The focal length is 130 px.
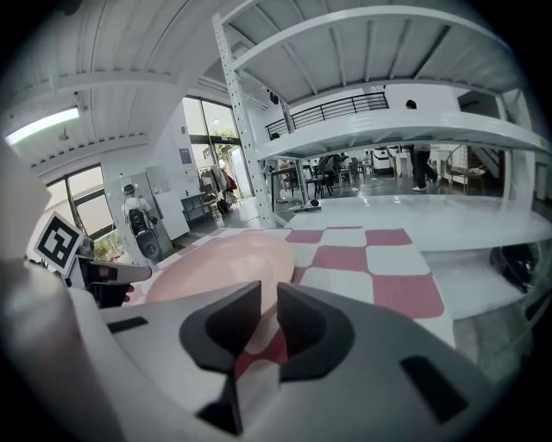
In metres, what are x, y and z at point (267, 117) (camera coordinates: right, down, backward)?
(-0.037, -5.240, -5.599)

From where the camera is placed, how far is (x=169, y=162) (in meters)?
2.65

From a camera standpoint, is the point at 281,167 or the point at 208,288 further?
the point at 281,167

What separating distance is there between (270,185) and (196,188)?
2210mm

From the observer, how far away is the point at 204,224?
301.5cm

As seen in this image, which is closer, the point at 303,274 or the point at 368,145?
the point at 303,274

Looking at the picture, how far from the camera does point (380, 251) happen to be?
0.555 feet

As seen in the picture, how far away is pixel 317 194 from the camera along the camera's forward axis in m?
2.77

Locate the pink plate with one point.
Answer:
(220, 263)

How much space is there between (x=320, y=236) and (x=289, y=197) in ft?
10.59

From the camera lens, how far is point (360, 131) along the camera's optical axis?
0.27m

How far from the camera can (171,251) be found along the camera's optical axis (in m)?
2.33

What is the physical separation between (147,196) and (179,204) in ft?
2.37

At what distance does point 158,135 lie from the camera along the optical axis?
6.757ft

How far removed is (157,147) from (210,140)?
1989 millimetres

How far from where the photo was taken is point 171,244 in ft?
8.10

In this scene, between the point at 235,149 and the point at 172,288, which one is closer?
the point at 172,288

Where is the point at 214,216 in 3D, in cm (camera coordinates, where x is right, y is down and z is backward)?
(-161.7, -14.3, -371.9)
